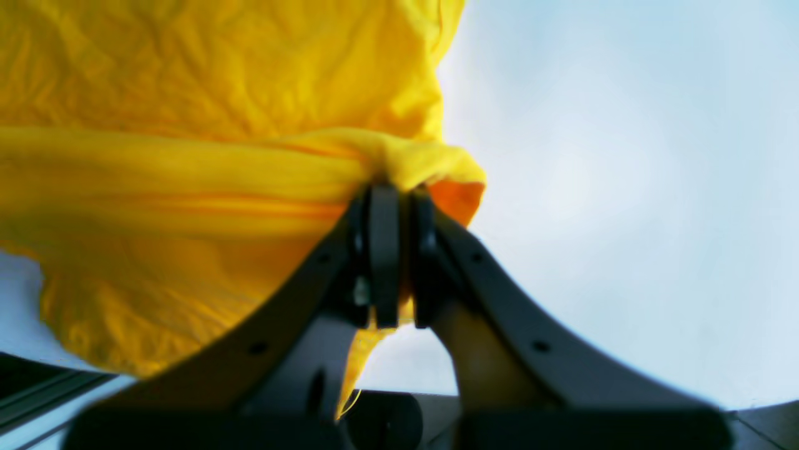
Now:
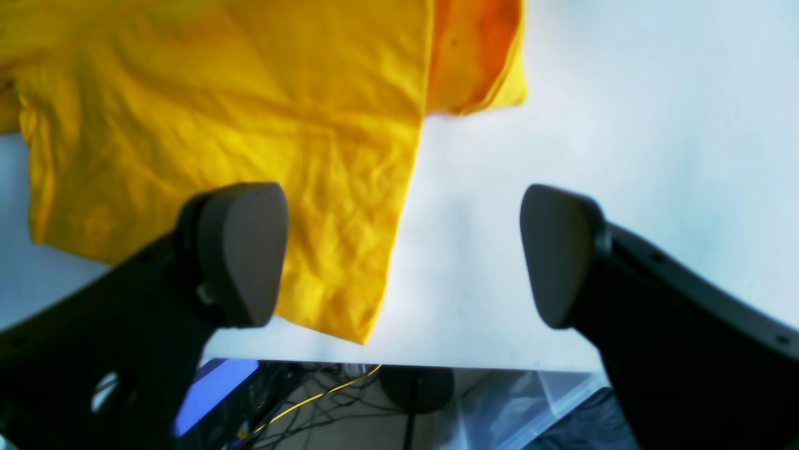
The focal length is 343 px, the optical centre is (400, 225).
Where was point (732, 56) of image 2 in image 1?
[653, 159]
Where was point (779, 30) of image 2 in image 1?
[684, 143]
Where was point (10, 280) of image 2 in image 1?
[27, 300]
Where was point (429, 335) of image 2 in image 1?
[423, 363]
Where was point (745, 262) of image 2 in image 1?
[667, 311]
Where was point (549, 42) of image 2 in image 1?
[524, 137]
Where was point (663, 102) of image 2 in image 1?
[606, 187]
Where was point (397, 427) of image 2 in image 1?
out of view
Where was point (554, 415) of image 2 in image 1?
out of view
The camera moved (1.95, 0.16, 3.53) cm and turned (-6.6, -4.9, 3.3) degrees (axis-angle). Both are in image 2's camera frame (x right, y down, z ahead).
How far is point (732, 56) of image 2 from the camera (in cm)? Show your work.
Match in image 1: (653, 159)
Lens distortion: small
Without the rotation = (653, 159) rotated by (6.6, 4.9, -3.3) degrees = (705, 93)
Parallax in y = 93 - 56 = 37 px
Pixels from centre = 93 - 225 = -132 px
Depth = (focal length * move down - pixels from centre * move ahead) / parallax = (343 * 0.16 - (-132) * 3.53) / 37 = (54.88 - (-465.96)) / 37 = 520.84 / 37 = 14.1 cm
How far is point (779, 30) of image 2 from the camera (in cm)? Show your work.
Match in image 1: (684, 143)
Lens distortion: too large to triangulate
Depth: about 12.9 cm
